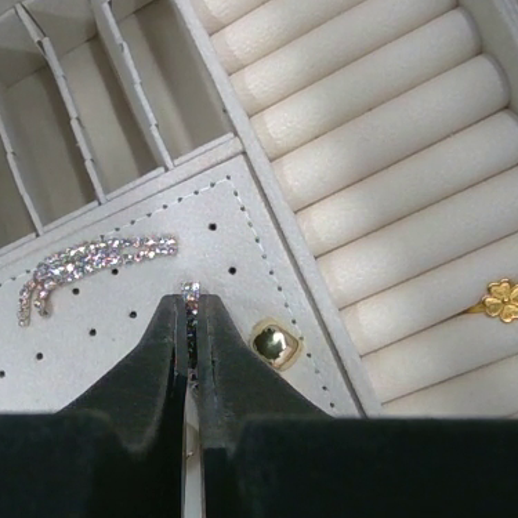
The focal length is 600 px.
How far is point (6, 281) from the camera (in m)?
0.16
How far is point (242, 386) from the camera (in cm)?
8.8
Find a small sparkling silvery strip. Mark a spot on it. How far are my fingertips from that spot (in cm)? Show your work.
Where the fingertips would meet: pixel (192, 306), depth: about 15.0 cm
Small sparkling silvery strip: pixel (104, 254), depth: about 15.5 cm
Forward = object depth - fingertip depth = 15.5 - 15.0 = 0.5 cm
Right of the fingertips: about -2.3 cm
Down from the fingertips: about -1.3 cm
Distance = sqrt(forward^2 + right^2 + down^2) = sqrt(0.5^2 + (-2.3)^2 + (-1.3)^2) = 2.7 cm
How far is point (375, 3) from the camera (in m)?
0.15
